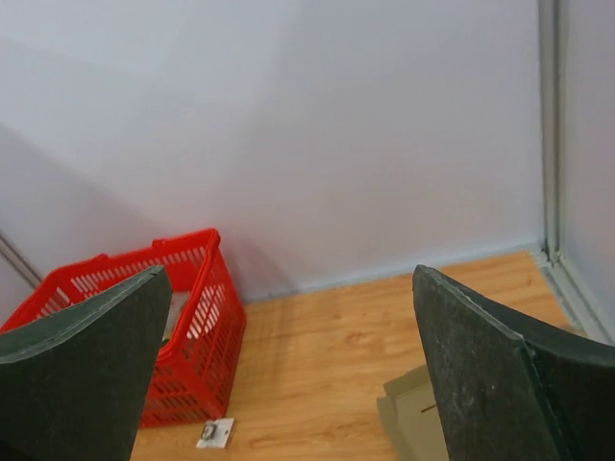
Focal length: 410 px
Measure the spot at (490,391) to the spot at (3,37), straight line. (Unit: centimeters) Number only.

91.2

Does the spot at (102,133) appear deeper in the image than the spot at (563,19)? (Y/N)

Y

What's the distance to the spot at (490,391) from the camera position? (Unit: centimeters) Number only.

9.3

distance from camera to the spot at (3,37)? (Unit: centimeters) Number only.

69.3

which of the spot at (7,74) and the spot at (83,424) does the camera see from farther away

spot at (7,74)

